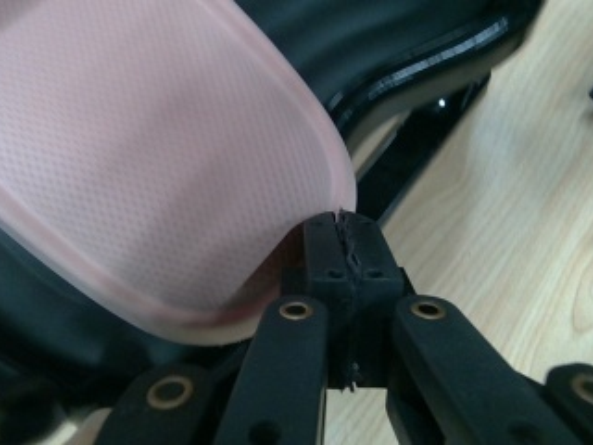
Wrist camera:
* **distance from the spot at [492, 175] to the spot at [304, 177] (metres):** 0.173
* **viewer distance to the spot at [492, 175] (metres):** 0.246
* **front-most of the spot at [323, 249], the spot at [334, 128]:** spot at [323, 249]
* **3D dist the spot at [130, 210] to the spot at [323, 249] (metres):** 0.050
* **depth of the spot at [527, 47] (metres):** 0.275
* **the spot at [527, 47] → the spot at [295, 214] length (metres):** 0.252
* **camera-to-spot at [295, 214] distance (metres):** 0.119
